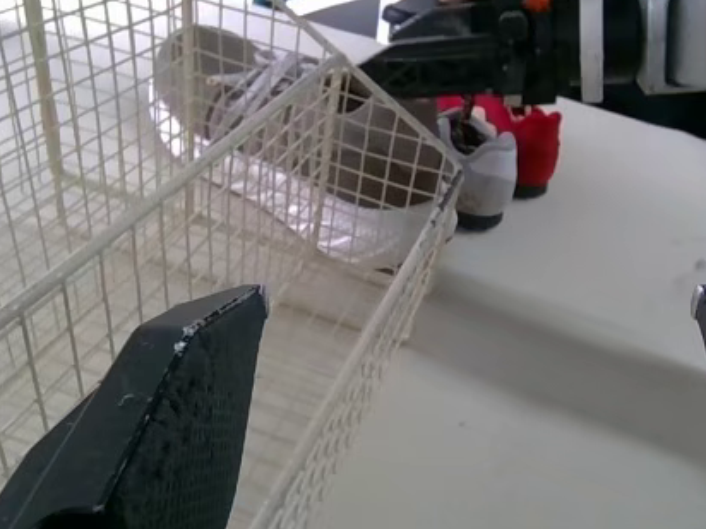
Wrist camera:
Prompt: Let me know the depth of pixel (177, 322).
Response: 8.0 cm

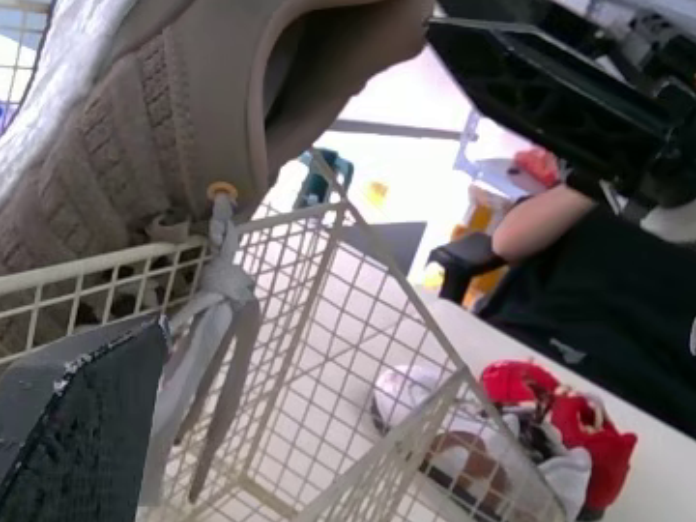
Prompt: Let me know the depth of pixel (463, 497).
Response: 46.9 cm

